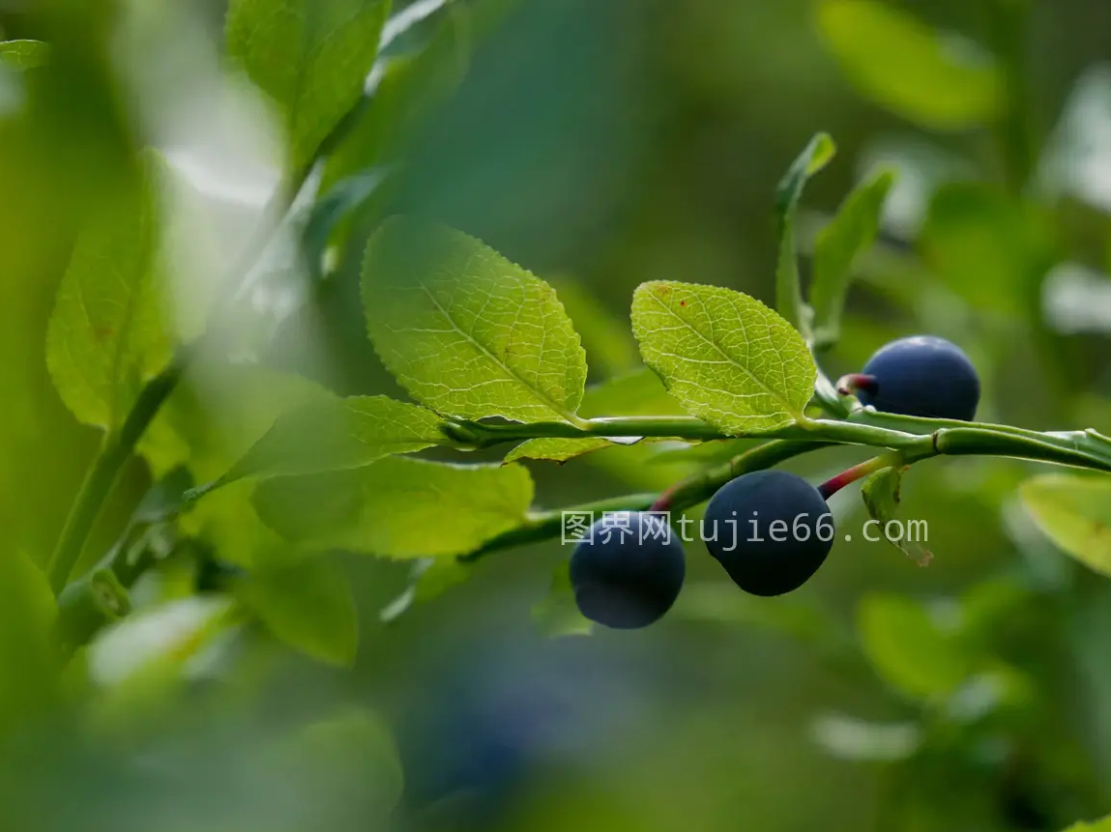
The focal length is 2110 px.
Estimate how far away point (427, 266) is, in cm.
11.0
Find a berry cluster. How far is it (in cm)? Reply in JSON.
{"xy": [757, 506], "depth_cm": 12.0}
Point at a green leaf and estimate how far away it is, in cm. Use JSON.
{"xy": [397, 508], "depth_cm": 12.5}
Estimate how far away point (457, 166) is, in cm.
10.6
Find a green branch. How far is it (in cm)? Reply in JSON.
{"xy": [1073, 457], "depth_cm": 11.3}
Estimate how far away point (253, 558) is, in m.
0.13
